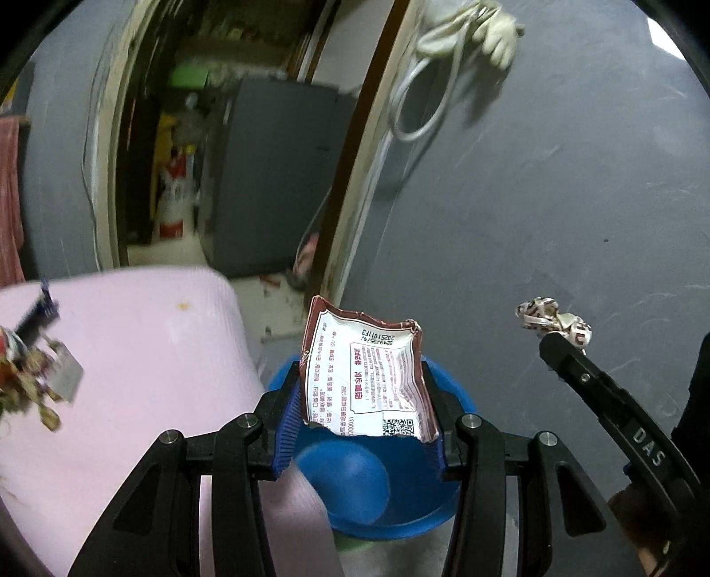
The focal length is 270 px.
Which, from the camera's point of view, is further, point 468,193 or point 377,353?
point 468,193

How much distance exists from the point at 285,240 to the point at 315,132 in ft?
1.586

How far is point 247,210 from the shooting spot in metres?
0.957

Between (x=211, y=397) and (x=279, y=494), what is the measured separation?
0.082 meters

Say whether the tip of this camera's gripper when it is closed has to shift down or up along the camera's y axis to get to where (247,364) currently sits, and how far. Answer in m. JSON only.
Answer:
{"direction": "down", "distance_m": 0.022}

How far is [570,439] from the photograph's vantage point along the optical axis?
1.389 ft

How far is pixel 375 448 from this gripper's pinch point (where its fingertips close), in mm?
444

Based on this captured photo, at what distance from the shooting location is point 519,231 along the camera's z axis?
1.708ft

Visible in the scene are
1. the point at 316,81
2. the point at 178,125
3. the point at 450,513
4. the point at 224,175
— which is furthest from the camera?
the point at 316,81

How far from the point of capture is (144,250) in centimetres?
110.4

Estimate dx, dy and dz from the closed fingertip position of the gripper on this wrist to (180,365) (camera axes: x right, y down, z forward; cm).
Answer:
(-13.5, 1.6, 4.2)

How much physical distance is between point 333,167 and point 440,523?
1.189 meters

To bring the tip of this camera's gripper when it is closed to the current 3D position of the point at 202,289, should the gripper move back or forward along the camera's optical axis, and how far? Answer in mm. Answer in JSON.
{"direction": "forward", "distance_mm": 126}

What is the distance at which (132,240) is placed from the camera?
1068 mm

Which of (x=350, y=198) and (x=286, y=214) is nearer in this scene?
(x=350, y=198)

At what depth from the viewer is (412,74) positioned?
0.460m

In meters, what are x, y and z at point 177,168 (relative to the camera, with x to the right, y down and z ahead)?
(-0.944, -0.689, 1.086)

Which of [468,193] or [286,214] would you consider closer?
[468,193]

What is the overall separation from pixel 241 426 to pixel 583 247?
2.008 feet

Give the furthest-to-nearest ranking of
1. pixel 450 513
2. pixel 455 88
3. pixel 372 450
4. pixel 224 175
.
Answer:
pixel 224 175
pixel 455 88
pixel 372 450
pixel 450 513

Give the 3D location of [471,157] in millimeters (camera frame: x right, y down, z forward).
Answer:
(294, -364, 586)

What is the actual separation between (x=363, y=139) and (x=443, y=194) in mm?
287

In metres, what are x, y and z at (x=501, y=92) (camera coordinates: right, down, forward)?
(0.364, -0.521, 0.461)

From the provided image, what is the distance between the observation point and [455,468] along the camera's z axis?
0.206ft

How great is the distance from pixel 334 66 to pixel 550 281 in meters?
1.464

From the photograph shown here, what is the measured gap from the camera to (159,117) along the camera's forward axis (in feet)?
2.746

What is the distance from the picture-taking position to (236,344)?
22.7cm
